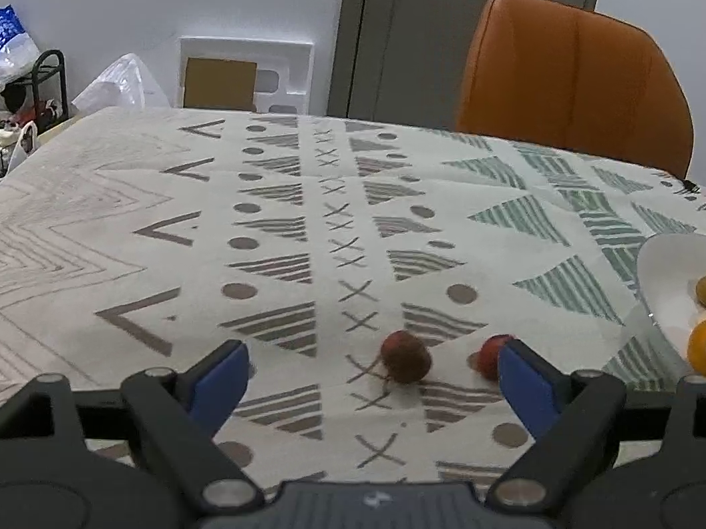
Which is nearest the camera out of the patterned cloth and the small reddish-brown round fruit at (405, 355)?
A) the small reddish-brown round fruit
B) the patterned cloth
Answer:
A) the small reddish-brown round fruit
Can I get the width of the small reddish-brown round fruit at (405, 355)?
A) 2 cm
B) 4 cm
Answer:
A) 2 cm
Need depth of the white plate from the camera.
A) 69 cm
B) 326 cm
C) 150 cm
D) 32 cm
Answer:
D) 32 cm
